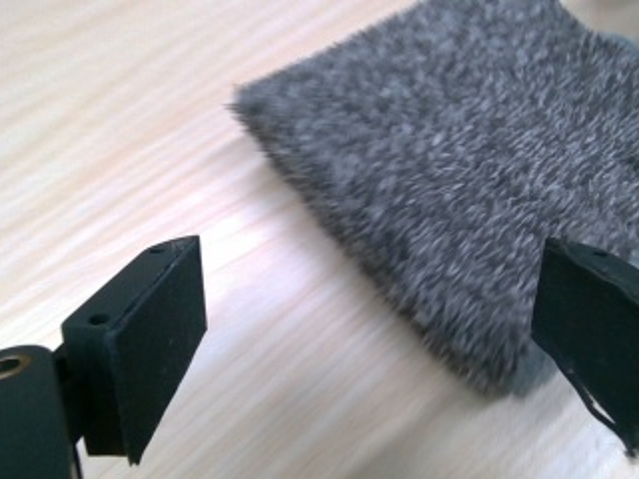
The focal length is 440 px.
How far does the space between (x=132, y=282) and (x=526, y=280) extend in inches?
4.15

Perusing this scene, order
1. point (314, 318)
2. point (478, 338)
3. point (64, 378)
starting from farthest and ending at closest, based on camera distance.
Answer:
point (314, 318) > point (478, 338) > point (64, 378)

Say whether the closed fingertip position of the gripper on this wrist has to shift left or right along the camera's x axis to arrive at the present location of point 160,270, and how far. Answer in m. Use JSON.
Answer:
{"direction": "left", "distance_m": 0.042}

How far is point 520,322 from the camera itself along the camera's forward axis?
120 millimetres

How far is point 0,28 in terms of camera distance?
0.231m

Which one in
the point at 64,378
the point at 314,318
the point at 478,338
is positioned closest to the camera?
the point at 64,378

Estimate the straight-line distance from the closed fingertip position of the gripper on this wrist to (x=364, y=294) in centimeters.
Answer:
3.2

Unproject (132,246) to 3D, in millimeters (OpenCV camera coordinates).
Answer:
(-68, 3, 159)

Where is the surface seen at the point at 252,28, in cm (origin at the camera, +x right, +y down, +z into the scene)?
(-3.3, -10.6, 21.8)

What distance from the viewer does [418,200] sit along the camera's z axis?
13.6 cm

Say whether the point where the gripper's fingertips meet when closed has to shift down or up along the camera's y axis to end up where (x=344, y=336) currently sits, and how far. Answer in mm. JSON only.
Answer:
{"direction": "down", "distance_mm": 23}

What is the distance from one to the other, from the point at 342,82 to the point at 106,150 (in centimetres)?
10.3

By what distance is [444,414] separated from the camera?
4.87 inches

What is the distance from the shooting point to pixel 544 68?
0.159 metres

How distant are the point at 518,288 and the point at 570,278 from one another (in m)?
0.045

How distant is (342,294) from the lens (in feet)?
0.473

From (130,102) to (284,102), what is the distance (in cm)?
8.6

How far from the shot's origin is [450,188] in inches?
5.42

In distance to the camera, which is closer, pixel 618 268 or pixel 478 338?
pixel 618 268

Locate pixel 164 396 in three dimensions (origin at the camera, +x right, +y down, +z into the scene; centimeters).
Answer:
(-2.8, 2.8, 7.8)

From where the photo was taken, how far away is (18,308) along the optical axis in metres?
0.150

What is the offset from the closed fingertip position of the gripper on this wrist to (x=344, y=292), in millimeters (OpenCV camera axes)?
(-4, 10, 31)

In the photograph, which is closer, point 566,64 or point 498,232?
point 498,232

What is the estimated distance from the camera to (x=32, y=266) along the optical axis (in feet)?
0.517

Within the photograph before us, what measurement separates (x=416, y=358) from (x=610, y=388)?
64mm

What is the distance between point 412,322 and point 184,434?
0.076 metres
